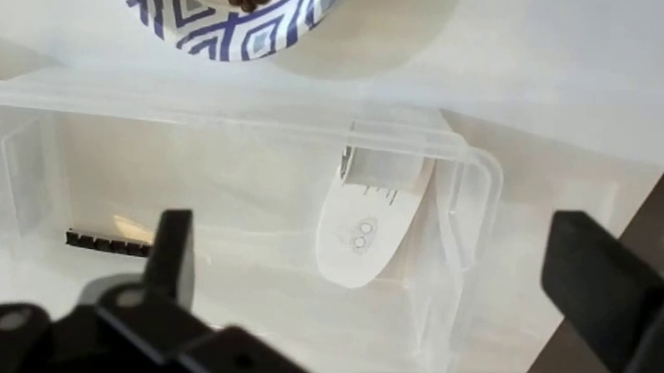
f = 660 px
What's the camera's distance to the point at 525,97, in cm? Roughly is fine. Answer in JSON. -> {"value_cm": 45}
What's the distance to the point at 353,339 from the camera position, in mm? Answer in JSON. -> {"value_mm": 547}
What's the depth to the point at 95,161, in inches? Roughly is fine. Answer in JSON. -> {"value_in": 20}
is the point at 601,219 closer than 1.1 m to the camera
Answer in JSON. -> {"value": true}
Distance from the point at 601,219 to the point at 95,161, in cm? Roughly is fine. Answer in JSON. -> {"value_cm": 38}
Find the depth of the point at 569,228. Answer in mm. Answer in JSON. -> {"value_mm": 159}
